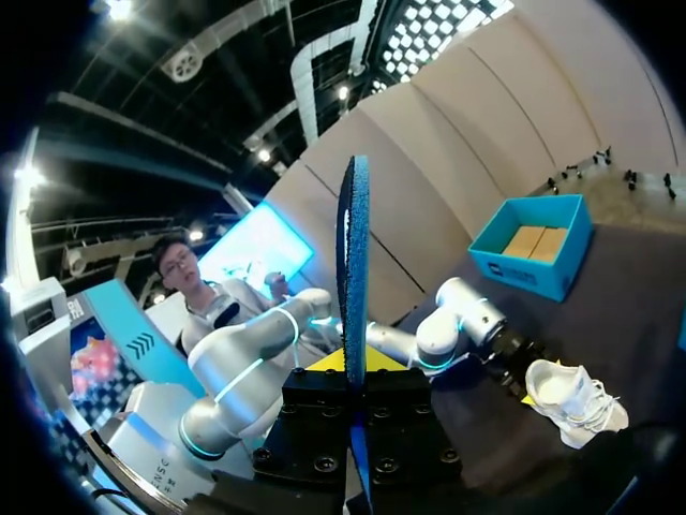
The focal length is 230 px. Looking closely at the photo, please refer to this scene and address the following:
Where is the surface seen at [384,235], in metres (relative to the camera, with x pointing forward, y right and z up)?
(1.941, 0.225, 0.247)

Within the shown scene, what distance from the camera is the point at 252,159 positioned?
5189 mm

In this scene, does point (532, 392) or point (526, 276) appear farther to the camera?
point (526, 276)

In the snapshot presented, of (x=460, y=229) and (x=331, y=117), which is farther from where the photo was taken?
(x=331, y=117)

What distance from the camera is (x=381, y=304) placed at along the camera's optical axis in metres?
2.174

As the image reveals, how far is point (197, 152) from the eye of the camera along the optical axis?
3.618 m

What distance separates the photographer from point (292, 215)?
192.8cm

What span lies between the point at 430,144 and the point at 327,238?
1.273 metres

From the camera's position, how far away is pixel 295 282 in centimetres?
199.5

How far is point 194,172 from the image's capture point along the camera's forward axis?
395.5 centimetres

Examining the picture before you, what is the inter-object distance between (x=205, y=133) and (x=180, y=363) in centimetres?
434.7

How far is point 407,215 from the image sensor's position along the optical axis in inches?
73.36

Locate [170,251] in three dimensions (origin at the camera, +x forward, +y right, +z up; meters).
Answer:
(0.672, -0.747, 0.049)

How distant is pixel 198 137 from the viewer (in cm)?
327.7

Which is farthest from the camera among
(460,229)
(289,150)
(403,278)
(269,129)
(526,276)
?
(289,150)

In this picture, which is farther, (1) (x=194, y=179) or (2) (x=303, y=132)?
(2) (x=303, y=132)

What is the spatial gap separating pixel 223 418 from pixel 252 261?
5.117 ft

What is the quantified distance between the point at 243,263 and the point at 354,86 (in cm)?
573.8

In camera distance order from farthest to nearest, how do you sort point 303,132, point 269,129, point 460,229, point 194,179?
point 303,132 > point 269,129 > point 194,179 > point 460,229

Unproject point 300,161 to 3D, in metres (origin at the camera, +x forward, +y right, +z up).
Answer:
(1.766, -0.497, 0.884)

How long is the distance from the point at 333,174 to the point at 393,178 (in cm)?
50.3

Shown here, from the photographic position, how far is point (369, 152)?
1705 millimetres

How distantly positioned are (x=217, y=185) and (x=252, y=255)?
4581 millimetres
